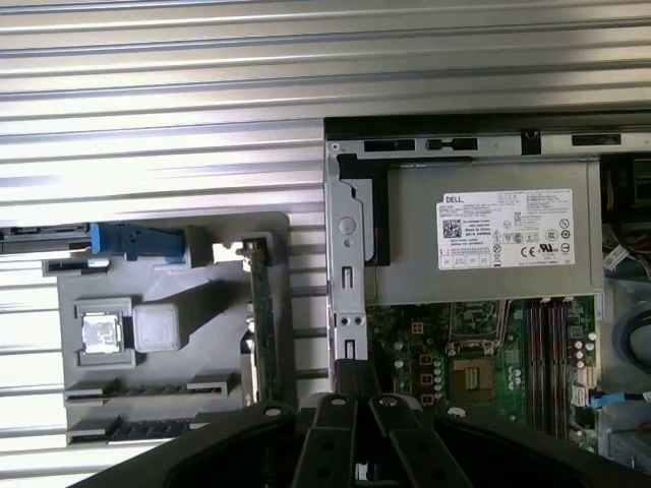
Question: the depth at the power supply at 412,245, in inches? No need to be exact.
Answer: Around 9 in.

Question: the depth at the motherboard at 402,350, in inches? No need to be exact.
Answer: Around 14 in.

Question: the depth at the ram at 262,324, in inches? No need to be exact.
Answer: Around 13 in.

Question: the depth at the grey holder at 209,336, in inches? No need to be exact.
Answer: Around 15 in.

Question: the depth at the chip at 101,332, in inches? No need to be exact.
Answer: Around 14 in.

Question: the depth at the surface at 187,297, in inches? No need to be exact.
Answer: Around 11 in.

